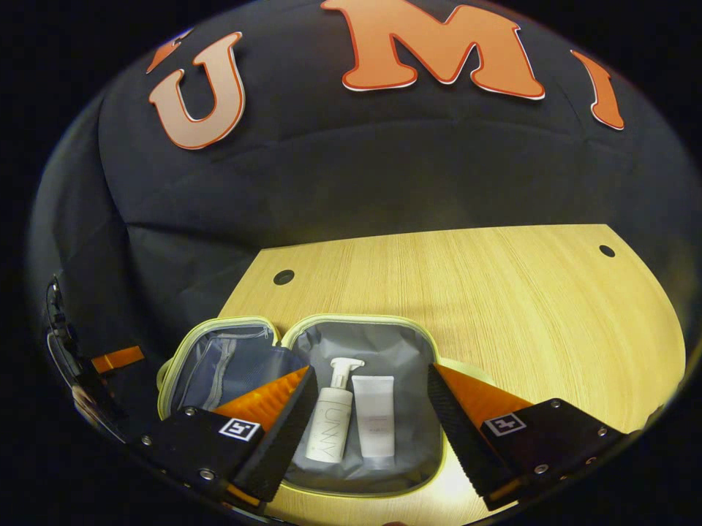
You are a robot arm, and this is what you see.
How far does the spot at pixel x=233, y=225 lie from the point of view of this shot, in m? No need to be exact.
0.55 m from the camera.

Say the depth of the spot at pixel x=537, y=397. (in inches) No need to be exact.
8 in from the camera.

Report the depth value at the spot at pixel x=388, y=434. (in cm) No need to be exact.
That's 21 cm.

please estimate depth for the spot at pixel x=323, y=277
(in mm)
Close to 516 mm.

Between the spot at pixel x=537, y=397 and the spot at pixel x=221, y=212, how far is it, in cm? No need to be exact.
75 cm

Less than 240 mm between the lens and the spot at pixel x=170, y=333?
no

